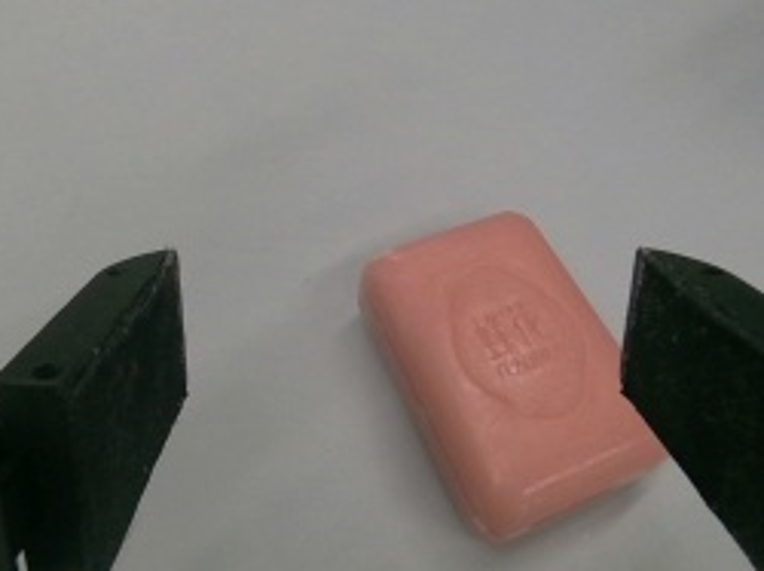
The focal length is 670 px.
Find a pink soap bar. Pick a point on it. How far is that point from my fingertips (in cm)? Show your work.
Where the fingertips would meet: at (393, 297), depth ≈ 11.4 cm
Pink soap bar: at (499, 349), depth ≈ 16.2 cm
Ahead = object depth − fingertip depth = 16.2 − 11.4 = 4.8 cm
Right of the fingertips ≈ 3.0 cm
Down from the fingertips ≈ 1.6 cm
Straight-line distance = √(ahead² + right² + down²) = √(4.8² + 3.0² + 1.6²) = 5.9 cm
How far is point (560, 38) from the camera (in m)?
0.271
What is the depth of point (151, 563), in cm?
15.9
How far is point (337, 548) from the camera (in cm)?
16.3
